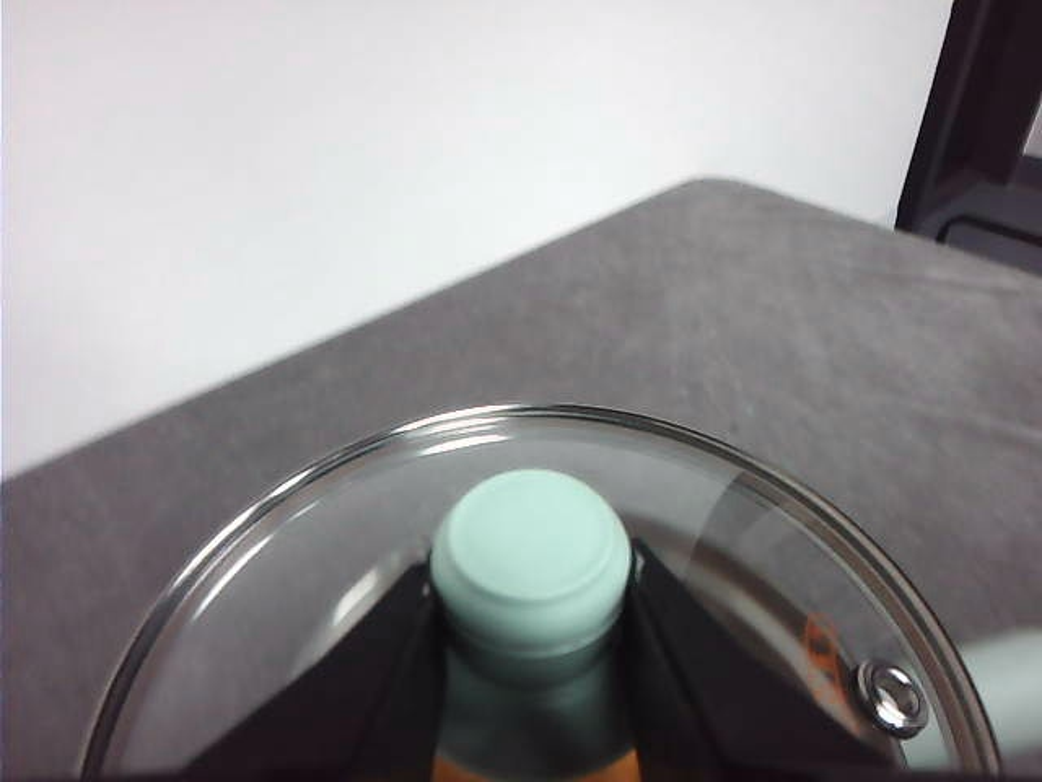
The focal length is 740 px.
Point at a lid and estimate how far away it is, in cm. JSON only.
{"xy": [775, 562], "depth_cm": 16.2}
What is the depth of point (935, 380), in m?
0.539
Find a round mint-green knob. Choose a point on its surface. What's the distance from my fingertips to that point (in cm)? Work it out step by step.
Where the fingertips would meet: at (539, 569), depth ≈ 12.3 cm
Round mint-green knob: at (529, 557), depth ≈ 10.3 cm
Forward = object depth − fingertip depth = 10.3 − 12.3 = -2.0 cm
Right of the fingertips ≈ -0.1 cm
Down from the fingertips ≈ -0.6 cm
Distance = √(forward² + right² + down²) = √((-2.0)² + (-0.1)² + (-0.6)²) = 2.1 cm
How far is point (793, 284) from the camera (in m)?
0.652
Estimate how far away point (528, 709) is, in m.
0.106
